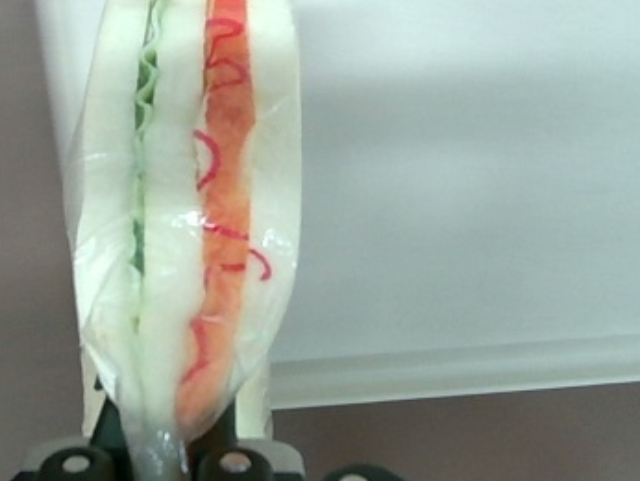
Quick check: how far is the point at (618, 41) from the point at (71, 269), in centimeters? Format: JSON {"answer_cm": 25.5}
Locate the sandwich and estimate the distance from the camera (centimeters). Format: JSON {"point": [189, 187], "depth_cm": 14.6}
